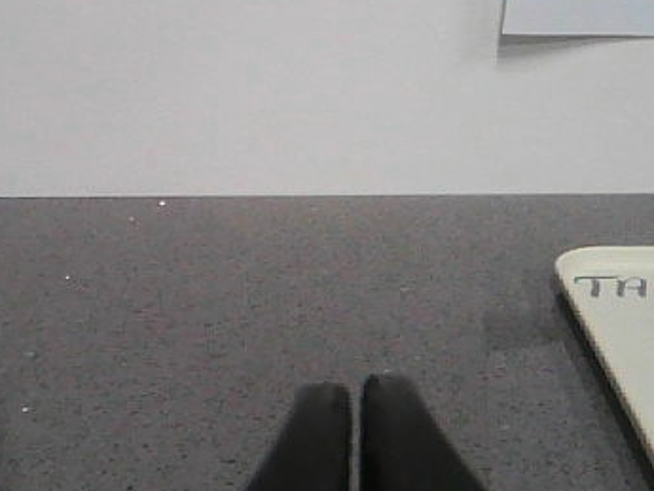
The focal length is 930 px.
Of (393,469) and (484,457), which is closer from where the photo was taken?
(393,469)

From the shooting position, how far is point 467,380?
0.42m

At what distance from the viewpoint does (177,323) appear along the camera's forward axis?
474 mm

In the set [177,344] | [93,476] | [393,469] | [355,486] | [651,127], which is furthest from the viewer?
[651,127]

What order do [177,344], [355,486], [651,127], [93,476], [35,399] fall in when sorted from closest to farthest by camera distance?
[355,486] → [93,476] → [35,399] → [177,344] → [651,127]

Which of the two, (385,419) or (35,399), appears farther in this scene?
(35,399)

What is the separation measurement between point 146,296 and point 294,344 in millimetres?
99

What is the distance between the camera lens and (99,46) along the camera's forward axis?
2.147 feet

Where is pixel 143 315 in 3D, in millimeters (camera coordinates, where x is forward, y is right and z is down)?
(484, -94, 36)

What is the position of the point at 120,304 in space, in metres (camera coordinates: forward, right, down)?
(0.497, -0.109, 0.031)

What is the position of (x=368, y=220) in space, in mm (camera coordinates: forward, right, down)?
(633, 29, -17)

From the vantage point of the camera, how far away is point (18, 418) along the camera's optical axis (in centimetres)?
38.8

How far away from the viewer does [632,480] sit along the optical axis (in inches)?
13.61

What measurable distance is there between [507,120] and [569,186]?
0.236 feet

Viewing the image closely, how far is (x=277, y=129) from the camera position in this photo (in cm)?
67.9

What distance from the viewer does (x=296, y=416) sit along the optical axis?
0.333 feet

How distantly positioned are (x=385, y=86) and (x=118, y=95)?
0.631 ft

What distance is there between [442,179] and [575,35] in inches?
5.52

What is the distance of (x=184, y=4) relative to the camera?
64.5 centimetres

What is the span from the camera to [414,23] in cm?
65.3

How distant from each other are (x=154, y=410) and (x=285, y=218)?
0.26 metres

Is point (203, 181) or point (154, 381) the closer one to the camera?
point (154, 381)

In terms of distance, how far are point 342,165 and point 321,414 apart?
23.31 inches
